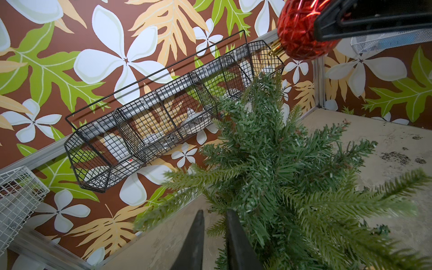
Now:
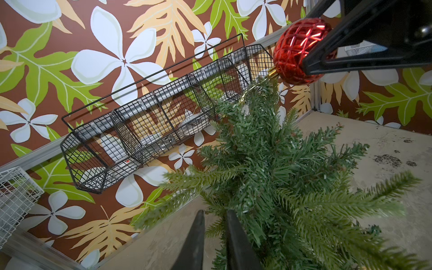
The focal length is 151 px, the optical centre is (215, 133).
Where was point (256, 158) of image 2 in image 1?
[259, 157]
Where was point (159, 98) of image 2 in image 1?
[161, 97]
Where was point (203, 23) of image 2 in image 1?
[205, 20]
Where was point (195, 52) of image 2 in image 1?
[197, 50]
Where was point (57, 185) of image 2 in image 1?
[62, 184]
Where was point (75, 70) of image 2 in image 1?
[78, 70]
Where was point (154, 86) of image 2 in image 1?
[156, 85]
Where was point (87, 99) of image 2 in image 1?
[90, 98]
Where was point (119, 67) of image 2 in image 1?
[121, 66]
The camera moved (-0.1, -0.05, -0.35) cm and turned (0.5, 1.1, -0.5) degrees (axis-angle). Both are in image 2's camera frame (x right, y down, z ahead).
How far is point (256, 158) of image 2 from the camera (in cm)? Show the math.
Match in image 1: (259, 157)
Lens distortion: small
With the camera's turn undone = (259, 157) rotated by (-0.5, -1.1, 0.5) degrees = (256, 159)
Parallax in y = 159 - 158 = 1 px, too small to triangulate
Depth by eye ≈ 17.0 cm
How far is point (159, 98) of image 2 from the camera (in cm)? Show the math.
Match in image 1: (161, 97)
Lens distortion: small
With the camera's turn undone = (161, 97) rotated by (-0.5, -1.1, 0.5) degrees = (158, 98)
Parallax in x = 158 - 159 = -1 px, too small to triangulate
Depth by eye ≈ 44.5 cm
